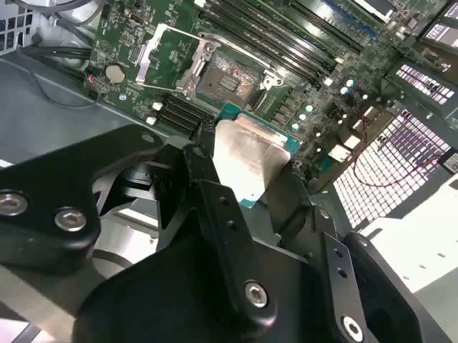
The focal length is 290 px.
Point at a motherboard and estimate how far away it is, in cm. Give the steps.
Position in the image: (301, 64)
Endpoints: (84, 85), (383, 85)
Apparent size = 383 − 84 = 299 px
Physical size ≈ 33.1 cm
Depth = focal length × physical size / apparent size = 290 × 33.1 / 299 = 32.1 cm
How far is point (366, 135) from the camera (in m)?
0.318
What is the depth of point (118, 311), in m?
0.053
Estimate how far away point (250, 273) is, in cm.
6.5
